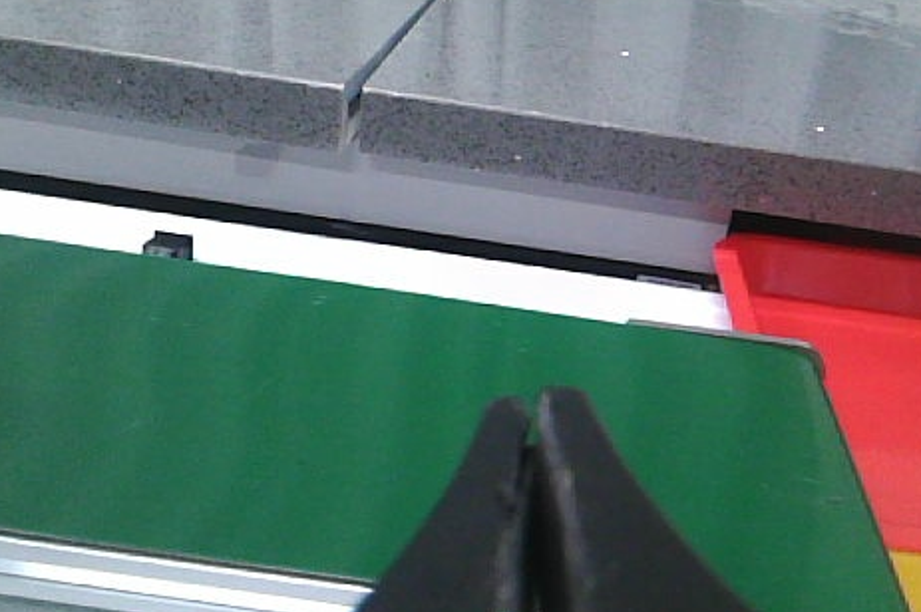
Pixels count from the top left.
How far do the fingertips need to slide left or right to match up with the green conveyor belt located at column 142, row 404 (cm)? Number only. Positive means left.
12.4
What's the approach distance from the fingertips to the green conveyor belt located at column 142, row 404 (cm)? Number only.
16.5
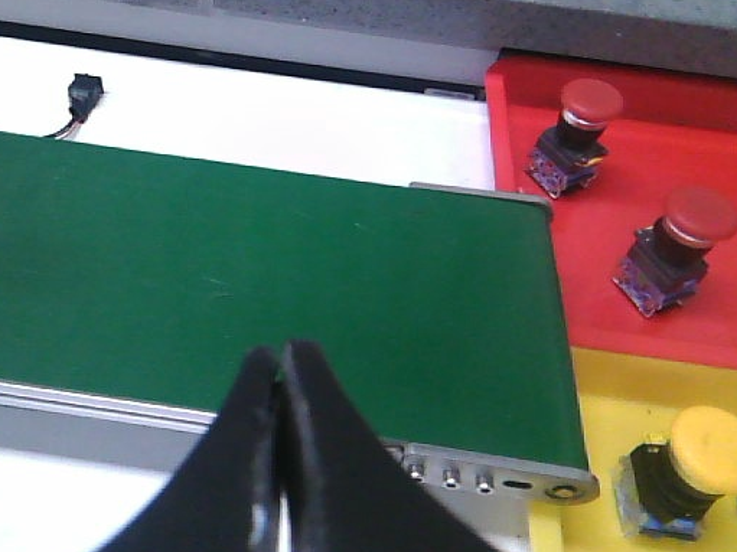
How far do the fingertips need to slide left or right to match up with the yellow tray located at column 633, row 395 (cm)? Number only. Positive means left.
-18.9
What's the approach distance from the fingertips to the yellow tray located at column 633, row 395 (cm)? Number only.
23.0
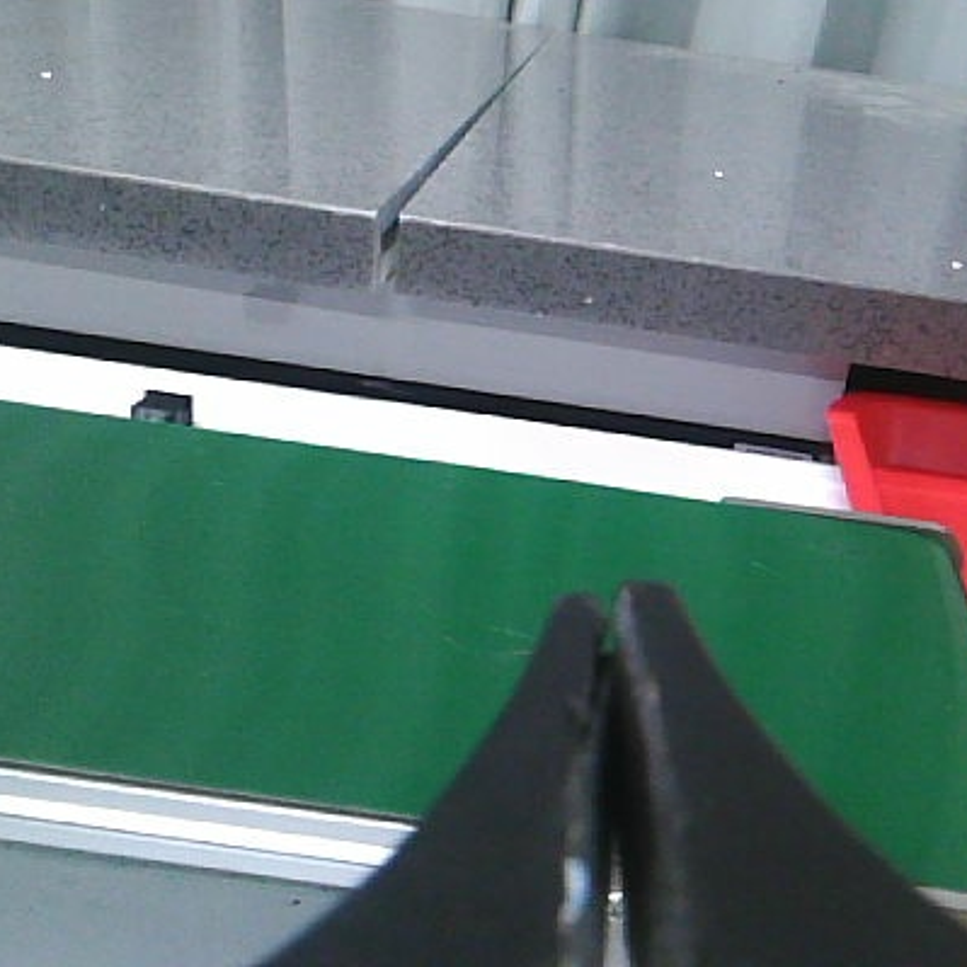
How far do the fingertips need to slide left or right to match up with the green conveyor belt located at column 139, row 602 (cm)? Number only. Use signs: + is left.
12.3
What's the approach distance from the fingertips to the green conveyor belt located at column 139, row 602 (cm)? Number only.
16.6
